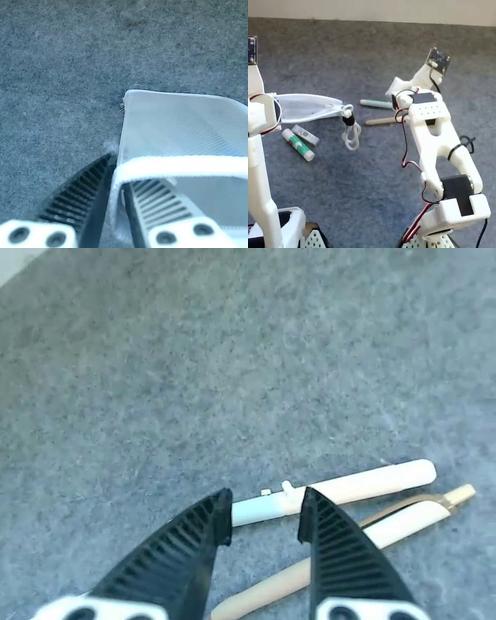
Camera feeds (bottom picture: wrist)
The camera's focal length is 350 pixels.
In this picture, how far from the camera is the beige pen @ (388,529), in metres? 0.156
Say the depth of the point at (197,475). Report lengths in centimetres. 20.8
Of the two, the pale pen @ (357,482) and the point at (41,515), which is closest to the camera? pale pen @ (357,482)
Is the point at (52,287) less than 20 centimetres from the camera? No
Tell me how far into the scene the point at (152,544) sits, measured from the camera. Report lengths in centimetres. 9.6
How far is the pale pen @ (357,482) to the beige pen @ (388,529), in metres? 0.024
